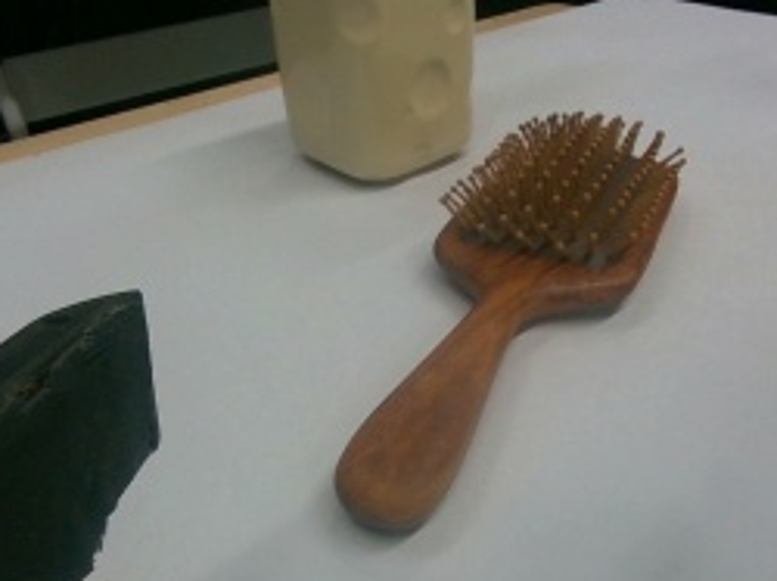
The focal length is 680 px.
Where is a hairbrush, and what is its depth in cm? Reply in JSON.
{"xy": [495, 309], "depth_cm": 23.4}
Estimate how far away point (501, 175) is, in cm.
28.2
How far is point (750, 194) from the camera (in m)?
0.33
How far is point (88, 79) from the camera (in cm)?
165.8
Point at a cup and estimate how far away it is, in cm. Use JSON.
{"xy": [374, 48], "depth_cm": 30.9}
